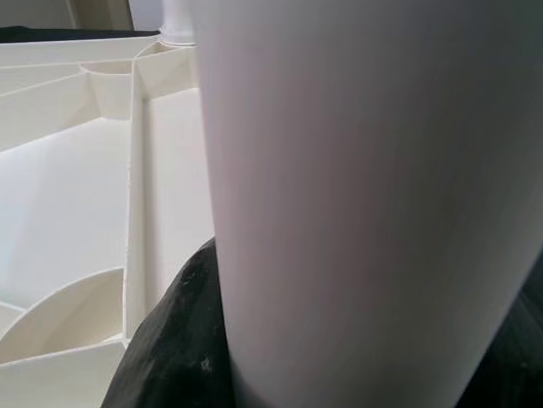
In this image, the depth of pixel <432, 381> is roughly 2.1 inches.
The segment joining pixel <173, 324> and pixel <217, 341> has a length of 0.3 inches.
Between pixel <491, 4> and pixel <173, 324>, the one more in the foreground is pixel <491, 4>.
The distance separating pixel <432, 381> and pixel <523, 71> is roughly 1.6 inches.
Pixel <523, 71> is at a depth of 1.6 inches.
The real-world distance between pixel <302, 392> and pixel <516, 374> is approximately 1.2 inches.
